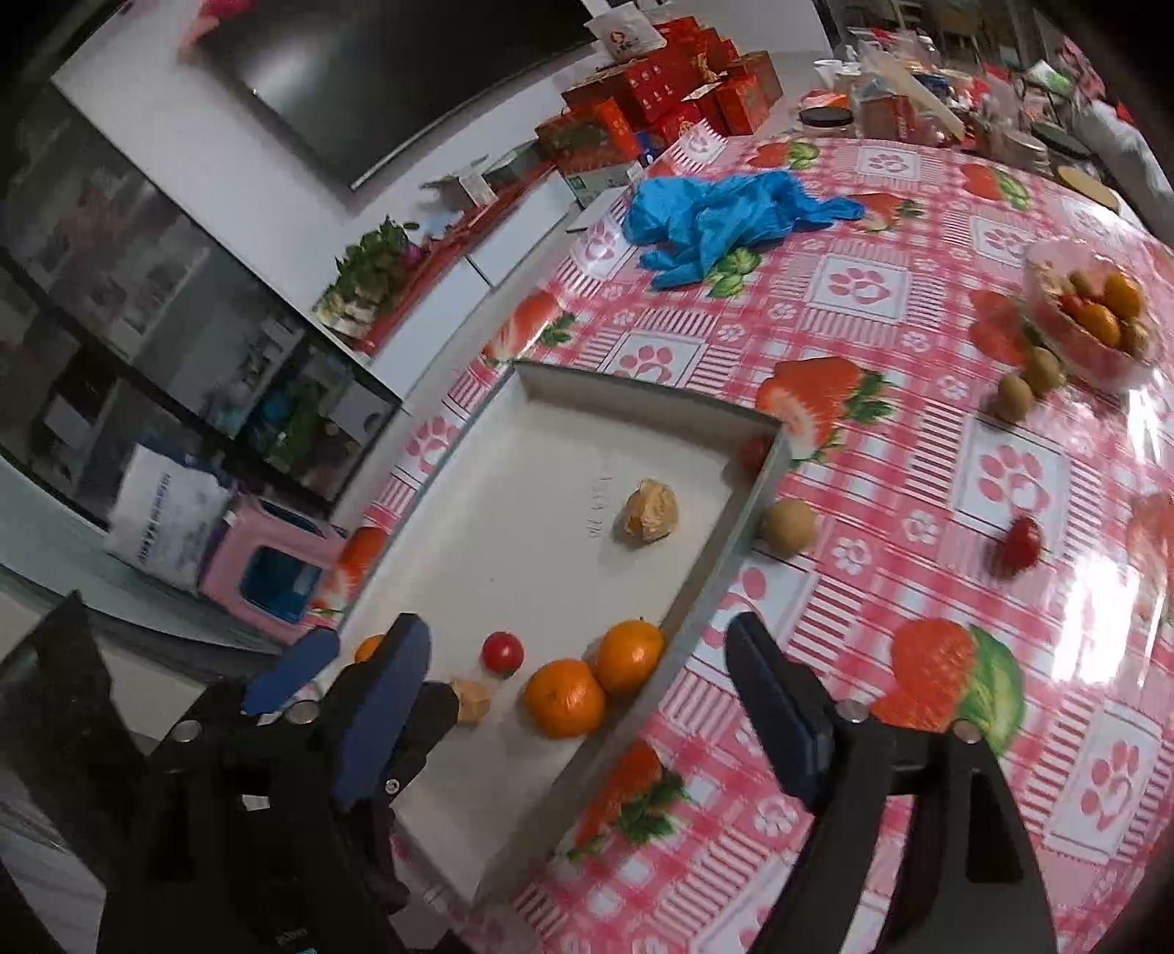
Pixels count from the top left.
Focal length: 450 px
Suppose the brown kiwi is moved to where the small red tomato at (503,652) now sits. Which way does it go in the image, right or left? Format: JSON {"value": "left"}
Turning the photo upside down by spinning it 180 degrees, on which side would the brown kiwi appear, left or right? Format: JSON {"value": "left"}
